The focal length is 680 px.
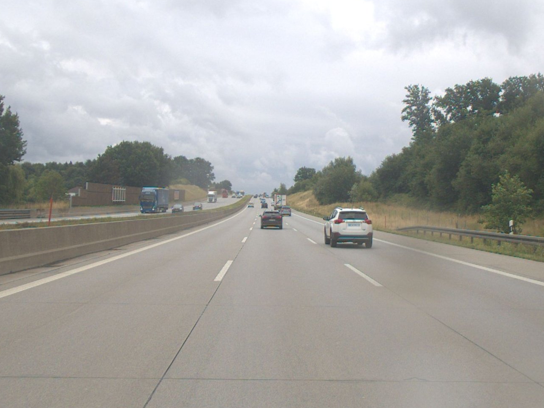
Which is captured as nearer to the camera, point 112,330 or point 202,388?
point 202,388

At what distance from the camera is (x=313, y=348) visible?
7.67m

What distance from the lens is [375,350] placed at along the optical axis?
7520mm

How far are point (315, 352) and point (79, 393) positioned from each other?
2735 millimetres

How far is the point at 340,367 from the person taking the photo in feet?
22.4

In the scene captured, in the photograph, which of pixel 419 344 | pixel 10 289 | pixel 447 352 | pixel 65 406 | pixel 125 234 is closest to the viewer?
pixel 65 406

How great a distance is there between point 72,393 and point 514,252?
22539 millimetres

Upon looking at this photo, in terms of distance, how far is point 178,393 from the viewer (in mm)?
5748

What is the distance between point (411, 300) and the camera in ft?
39.1

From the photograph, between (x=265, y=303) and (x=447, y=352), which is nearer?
(x=447, y=352)

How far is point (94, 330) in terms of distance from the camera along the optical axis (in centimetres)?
858

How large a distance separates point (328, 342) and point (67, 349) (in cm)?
295

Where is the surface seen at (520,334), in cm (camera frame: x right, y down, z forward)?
(318, 159, 867)

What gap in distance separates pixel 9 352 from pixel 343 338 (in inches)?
150

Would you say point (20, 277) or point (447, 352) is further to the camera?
point (20, 277)

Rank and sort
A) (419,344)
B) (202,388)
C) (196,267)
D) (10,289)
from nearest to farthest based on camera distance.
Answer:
(202,388) → (419,344) → (10,289) → (196,267)

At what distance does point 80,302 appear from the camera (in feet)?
37.2

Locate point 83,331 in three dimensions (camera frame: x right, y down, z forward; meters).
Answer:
(-2.38, 1.53, 8.62)

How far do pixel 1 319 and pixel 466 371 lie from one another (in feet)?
20.6

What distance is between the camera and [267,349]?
24.9ft

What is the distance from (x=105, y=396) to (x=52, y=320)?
162 inches

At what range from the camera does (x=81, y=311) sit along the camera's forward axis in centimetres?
1016

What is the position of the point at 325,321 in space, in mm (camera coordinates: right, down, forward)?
(749, 1571, 9553)
